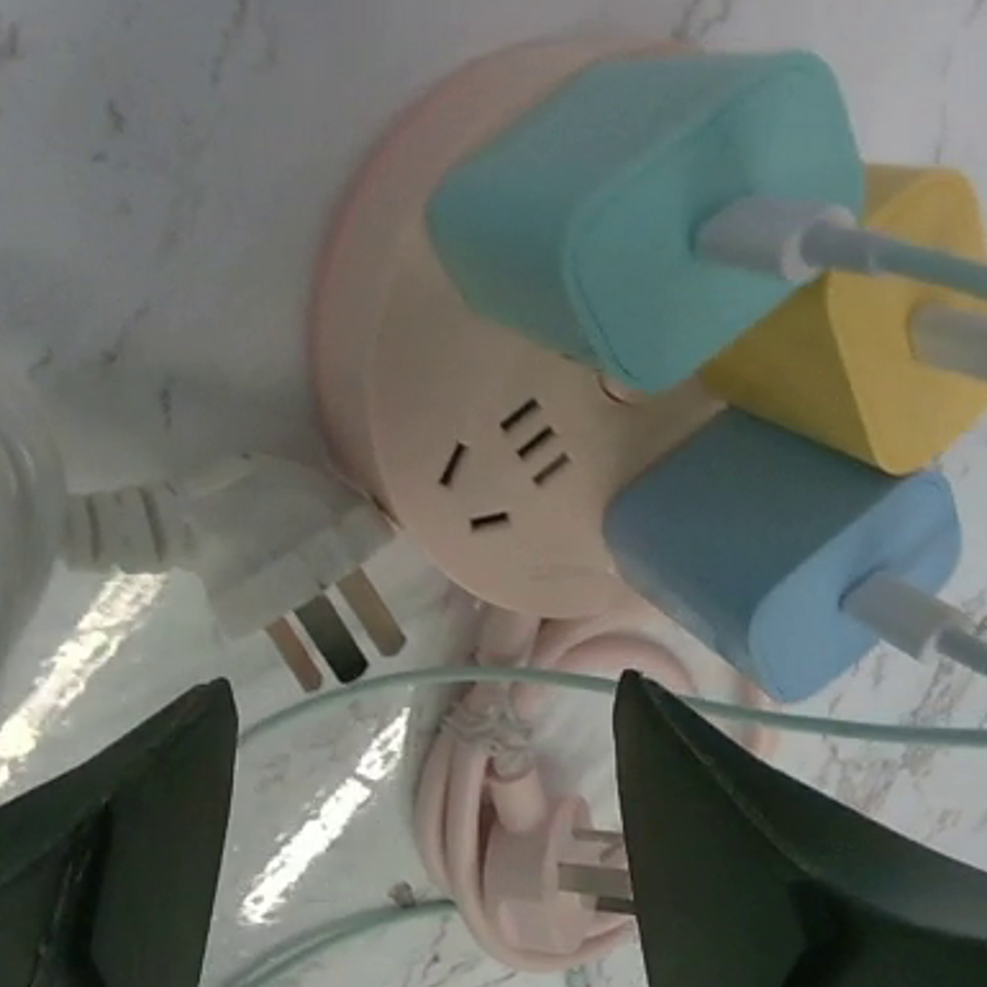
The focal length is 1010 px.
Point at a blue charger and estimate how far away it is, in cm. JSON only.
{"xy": [778, 562], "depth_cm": 15.5}
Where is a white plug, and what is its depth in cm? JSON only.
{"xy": [270, 570], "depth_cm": 16.3}
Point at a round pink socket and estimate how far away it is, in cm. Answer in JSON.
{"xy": [560, 447], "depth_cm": 17.7}
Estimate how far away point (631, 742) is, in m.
0.14
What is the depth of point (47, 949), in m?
0.08
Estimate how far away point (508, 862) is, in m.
0.24
